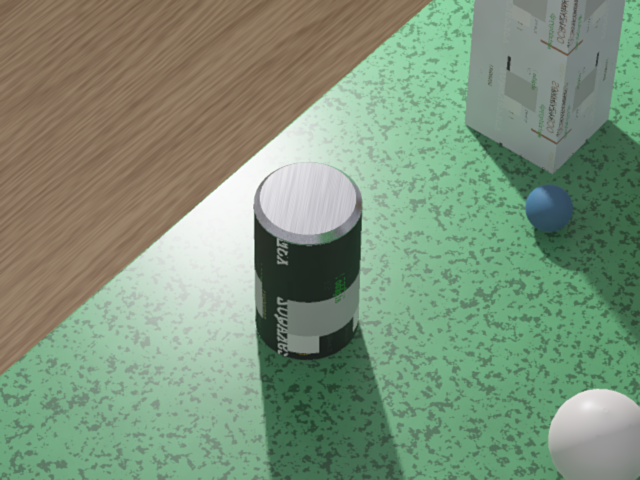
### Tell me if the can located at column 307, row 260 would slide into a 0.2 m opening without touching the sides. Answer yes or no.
yes

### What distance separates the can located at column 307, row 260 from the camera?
1.50 m

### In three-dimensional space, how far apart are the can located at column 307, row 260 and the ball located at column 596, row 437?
0.20 m

